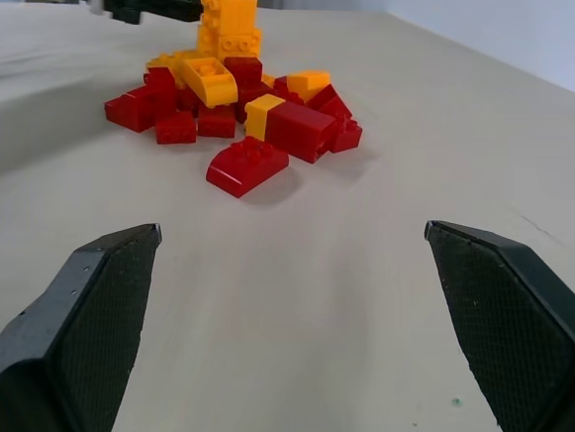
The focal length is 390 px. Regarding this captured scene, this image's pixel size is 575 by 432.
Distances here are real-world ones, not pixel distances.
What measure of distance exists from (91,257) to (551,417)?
0.272 ft

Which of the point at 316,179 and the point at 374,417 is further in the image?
the point at 316,179

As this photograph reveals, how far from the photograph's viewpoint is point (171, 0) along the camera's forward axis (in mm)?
335

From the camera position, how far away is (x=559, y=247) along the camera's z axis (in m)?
0.27

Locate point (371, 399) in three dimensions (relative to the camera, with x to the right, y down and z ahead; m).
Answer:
(0.035, 0.077, 0.164)

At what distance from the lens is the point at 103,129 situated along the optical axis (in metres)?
0.31

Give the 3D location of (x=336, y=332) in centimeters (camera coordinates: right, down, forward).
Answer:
(2.4, 5.6, 18.9)

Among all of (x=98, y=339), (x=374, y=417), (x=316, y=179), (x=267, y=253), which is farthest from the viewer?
(x=316, y=179)

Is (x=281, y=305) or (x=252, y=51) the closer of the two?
(x=281, y=305)

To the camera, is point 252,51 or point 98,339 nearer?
point 98,339

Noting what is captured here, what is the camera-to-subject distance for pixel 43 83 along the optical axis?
355mm

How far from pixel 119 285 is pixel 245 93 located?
0.28 meters

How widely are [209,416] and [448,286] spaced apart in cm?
10.5

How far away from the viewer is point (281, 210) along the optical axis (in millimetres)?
259

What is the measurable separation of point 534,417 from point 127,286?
0.254 feet

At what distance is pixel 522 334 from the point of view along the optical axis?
0.07 m

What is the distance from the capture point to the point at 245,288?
0.660 feet

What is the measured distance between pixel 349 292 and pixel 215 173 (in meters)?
0.12

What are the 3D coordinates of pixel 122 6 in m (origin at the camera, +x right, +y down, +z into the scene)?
(-0.142, -0.180, 0.329)

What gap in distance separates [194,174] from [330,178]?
100 mm

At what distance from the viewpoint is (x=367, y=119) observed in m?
0.40

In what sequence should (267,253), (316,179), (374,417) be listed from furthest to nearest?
(316,179)
(267,253)
(374,417)

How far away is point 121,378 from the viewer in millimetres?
75
